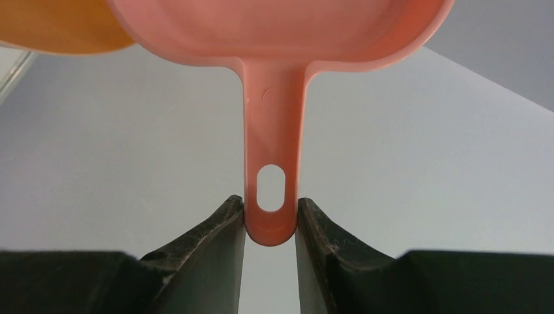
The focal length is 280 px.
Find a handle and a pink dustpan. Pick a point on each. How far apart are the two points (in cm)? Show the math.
Handle: at (274, 81), depth ~ 11.7 cm
Pink dustpan: at (281, 40), depth ~ 13.2 cm
Gap across the image ~ 2.3 cm
Depth gap = 13.2 - 11.7 = 1.5 cm
Straight-line distance = sqrt(gap across the image**2 + depth gap**2) = sqrt(2.3**2 + 1.5**2) = 2.7 cm
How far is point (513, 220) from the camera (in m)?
0.402
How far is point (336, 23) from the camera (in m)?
0.131
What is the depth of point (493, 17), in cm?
38.2
